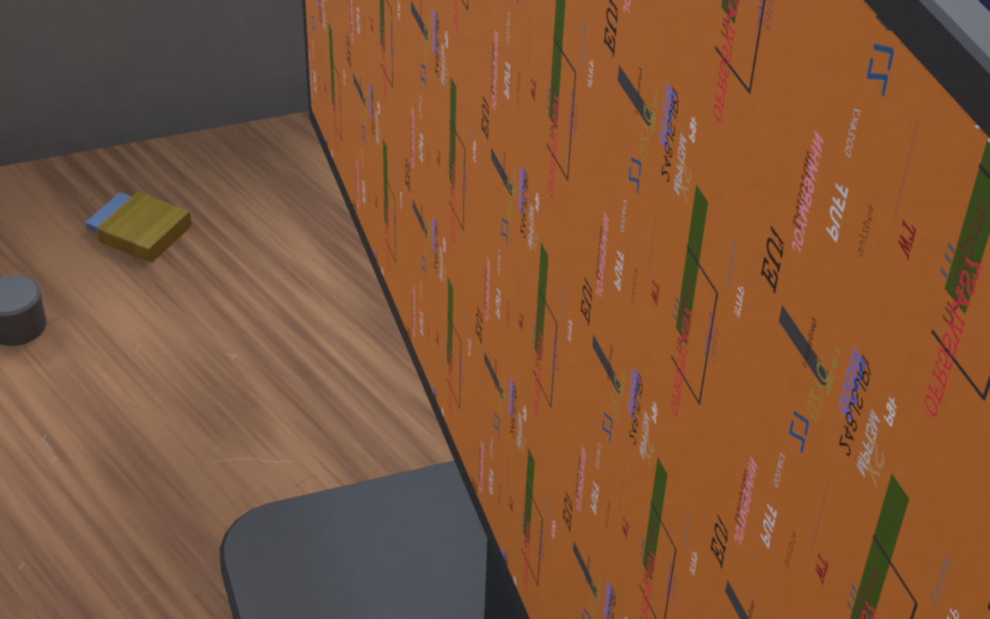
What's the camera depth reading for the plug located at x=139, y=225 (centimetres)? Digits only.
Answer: 80
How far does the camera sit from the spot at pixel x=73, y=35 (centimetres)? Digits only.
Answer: 81
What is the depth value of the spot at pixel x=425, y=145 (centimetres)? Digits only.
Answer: 53
